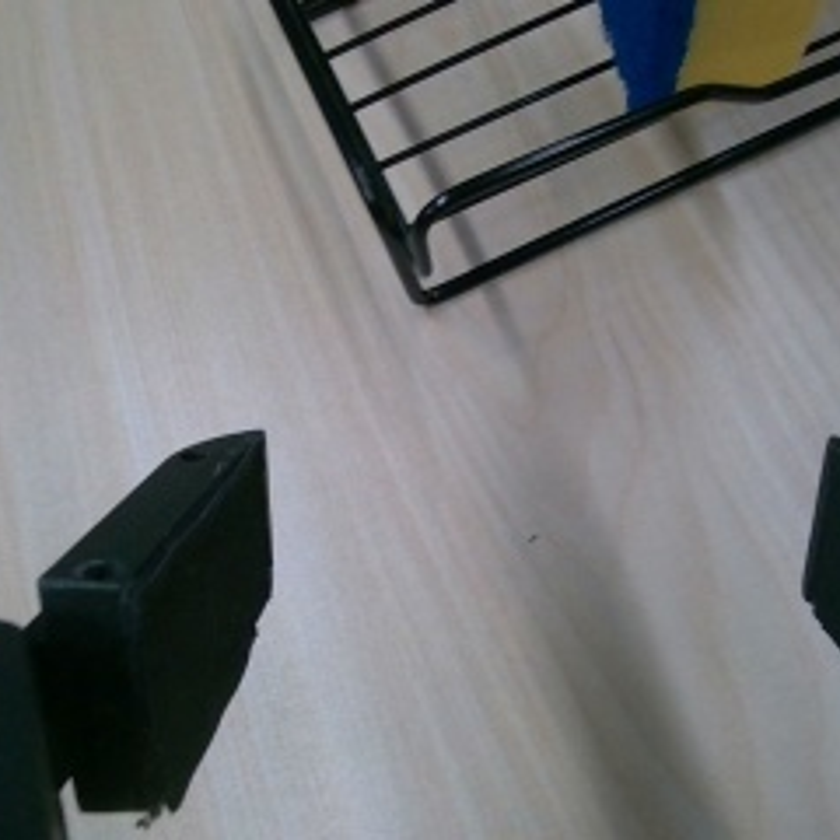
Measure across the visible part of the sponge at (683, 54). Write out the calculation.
Real size ≈ 3.5 cm
Edges: (617, 54), (803, 54)
Size in the image = 803 - 617 = 186 px
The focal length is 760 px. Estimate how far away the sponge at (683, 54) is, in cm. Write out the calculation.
Depth = focal length * real size / size in the image = 760 * 3.5 / 186 = 14.3 cm
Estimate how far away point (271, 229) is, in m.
0.21
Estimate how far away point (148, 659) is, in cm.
6.6
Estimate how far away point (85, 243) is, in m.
0.21
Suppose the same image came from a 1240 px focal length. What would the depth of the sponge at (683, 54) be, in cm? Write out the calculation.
Depth = focal length * real size / size in the image = 1240 * 3.5 / 186 = 23.3 cm
